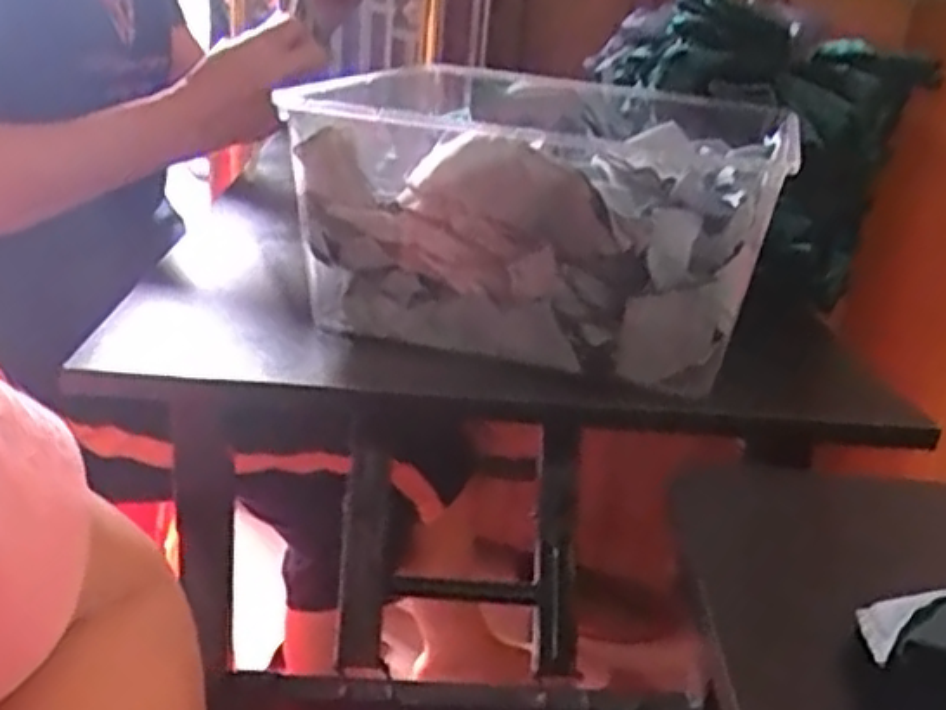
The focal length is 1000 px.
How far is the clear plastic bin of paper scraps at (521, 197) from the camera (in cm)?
68.5
